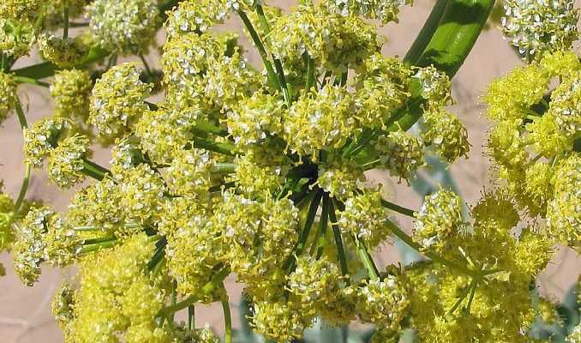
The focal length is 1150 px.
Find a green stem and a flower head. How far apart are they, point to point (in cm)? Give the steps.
Green stem: at (274, 58), depth ≈ 28.7 cm
Flower head: at (118, 100), depth ≈ 30.5 cm
Difference in the image plane ≈ 4.3 cm
Depth difference = 30.5 − 28.7 = 1.8 cm
Distance = √(difference in the image plane² + depth difference²) = √(4.3² + 1.8²) = 4.7 cm
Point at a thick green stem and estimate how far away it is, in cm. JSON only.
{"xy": [429, 253], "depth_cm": 29.5}
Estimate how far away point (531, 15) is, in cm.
31.8
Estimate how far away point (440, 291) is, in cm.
31.9
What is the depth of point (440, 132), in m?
0.29
